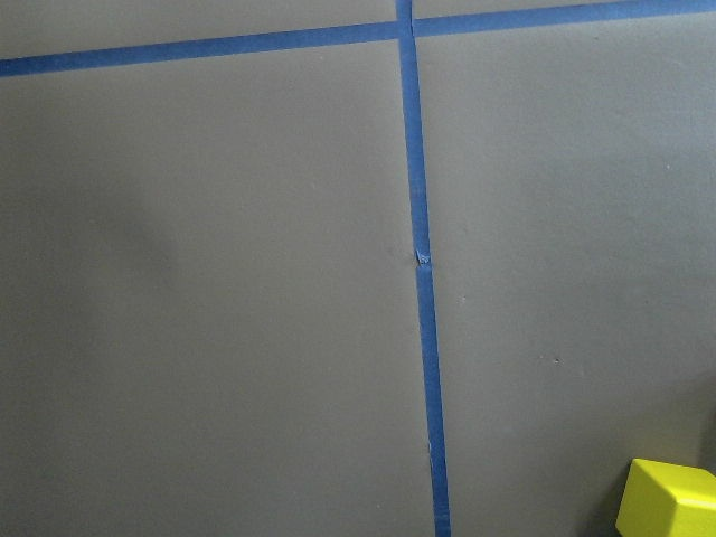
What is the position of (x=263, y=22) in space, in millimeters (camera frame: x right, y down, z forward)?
(-56, -146, 305)

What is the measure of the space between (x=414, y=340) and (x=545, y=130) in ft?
0.488

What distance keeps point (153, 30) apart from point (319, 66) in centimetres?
10.0

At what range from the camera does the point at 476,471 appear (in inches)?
13.08

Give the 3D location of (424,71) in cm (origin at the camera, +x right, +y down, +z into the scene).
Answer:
(3.9, -11.8, 30.6)

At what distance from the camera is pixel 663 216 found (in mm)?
313

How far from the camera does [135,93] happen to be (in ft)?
1.018

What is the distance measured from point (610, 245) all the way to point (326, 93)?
194mm

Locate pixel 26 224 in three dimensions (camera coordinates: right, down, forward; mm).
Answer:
(-204, -29, 319)

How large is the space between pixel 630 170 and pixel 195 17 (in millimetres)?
273

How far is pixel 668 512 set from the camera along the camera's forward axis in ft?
0.937

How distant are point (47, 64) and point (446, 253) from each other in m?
0.265

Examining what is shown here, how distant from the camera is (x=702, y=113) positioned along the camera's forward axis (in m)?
0.306

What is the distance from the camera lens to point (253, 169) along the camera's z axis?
0.314m

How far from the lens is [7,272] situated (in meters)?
0.323

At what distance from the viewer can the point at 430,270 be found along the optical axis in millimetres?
319

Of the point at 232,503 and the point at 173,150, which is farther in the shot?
the point at 232,503

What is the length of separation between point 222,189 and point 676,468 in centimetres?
33.1

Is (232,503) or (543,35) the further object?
(232,503)

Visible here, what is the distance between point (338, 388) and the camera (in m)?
0.328
